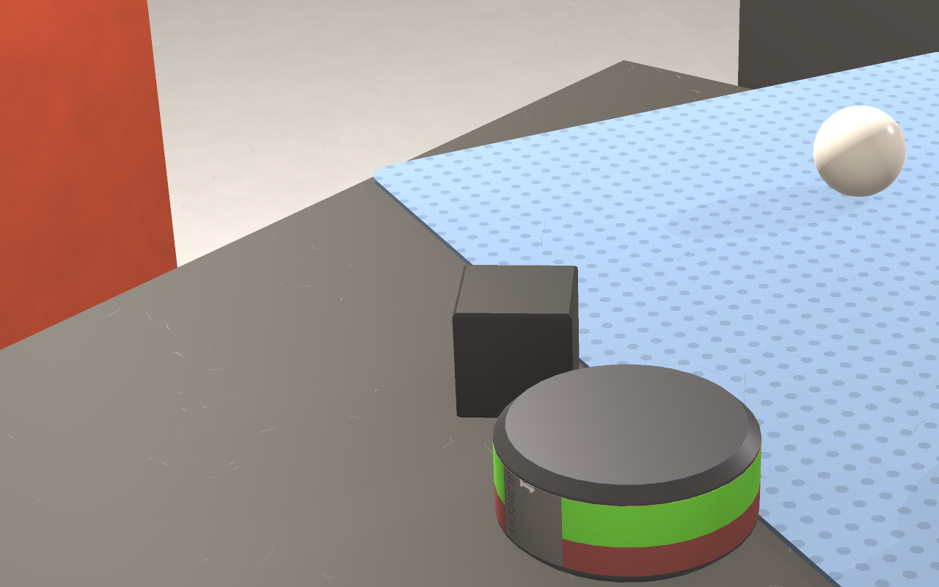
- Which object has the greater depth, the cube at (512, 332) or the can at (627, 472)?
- The cube.
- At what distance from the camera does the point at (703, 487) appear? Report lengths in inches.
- 23.1 inches.
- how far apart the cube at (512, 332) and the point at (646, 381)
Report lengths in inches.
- 2.4 inches.
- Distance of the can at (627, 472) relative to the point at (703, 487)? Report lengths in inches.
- 0.9 inches.
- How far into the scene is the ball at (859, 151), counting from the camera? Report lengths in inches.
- 32.9 inches.
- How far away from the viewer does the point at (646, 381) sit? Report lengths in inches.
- 25.3 inches.
